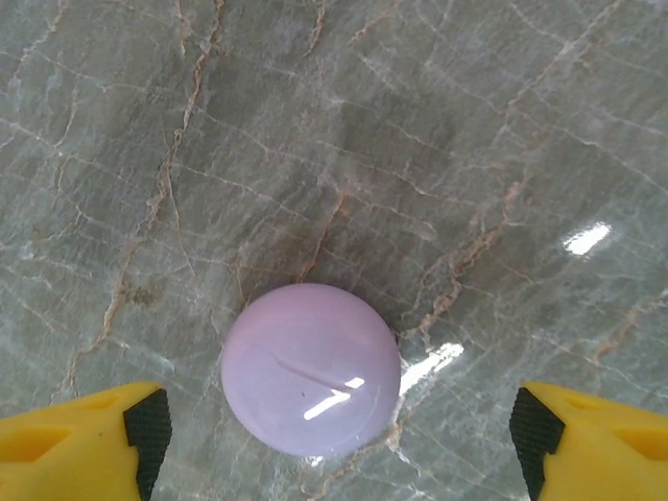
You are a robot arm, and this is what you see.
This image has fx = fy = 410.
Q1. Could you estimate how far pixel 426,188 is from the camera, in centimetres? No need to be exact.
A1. 11 cm

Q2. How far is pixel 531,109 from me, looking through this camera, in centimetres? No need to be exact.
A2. 10 cm

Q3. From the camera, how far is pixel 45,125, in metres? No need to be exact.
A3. 0.12 m

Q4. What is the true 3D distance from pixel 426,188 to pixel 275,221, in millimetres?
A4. 42 mm

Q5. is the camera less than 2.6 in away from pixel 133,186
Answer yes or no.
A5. no

